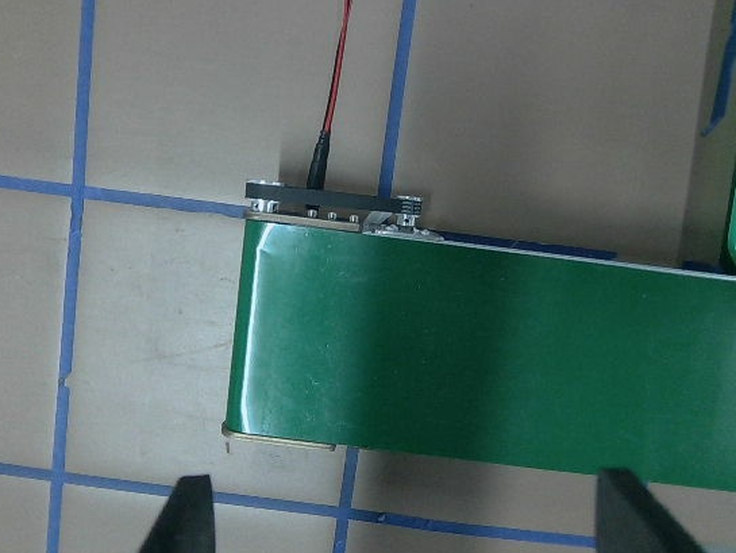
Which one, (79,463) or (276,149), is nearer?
(276,149)

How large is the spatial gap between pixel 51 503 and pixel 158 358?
6.19 inches

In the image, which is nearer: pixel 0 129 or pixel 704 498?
pixel 0 129

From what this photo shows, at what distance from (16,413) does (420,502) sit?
0.341 metres

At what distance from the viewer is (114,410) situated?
0.510m

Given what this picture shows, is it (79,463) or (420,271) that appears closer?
(420,271)

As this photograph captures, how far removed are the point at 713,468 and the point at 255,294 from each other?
341 millimetres

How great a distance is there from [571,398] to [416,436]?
0.109 meters

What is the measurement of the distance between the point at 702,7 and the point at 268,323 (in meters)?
0.398

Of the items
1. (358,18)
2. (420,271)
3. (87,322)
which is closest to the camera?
(420,271)

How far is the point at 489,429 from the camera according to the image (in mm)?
437

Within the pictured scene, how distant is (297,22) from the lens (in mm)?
466

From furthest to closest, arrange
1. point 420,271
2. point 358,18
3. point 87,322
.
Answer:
point 87,322 → point 358,18 → point 420,271

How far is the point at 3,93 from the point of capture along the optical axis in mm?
471

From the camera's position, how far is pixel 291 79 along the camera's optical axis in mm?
472

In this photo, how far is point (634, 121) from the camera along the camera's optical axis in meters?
0.482

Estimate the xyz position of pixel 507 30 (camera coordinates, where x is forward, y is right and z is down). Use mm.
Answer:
(470, 104, -185)

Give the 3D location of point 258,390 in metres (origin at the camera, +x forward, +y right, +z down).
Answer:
(0.431, -0.075, 0.078)

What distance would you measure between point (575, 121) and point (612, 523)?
0.398m

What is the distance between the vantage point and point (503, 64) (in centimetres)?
47.3

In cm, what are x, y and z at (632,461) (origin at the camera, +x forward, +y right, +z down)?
(44.2, 18.3, 12.8)

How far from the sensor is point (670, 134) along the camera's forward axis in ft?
1.589

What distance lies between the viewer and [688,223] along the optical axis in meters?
0.494
